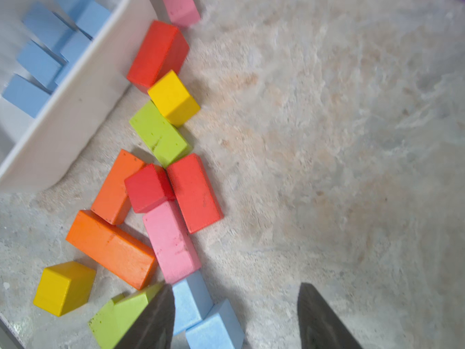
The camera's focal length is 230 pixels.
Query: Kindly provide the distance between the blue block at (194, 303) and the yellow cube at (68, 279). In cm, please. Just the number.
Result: 11.4
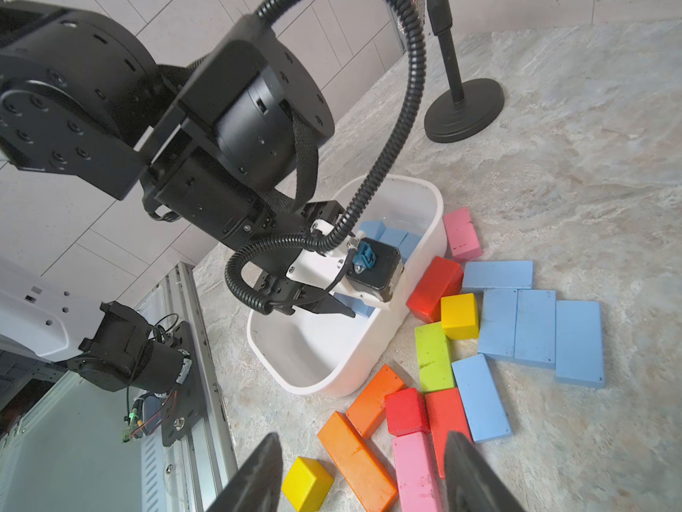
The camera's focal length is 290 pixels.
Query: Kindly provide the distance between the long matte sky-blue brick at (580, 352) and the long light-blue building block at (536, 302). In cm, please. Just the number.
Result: 4.8
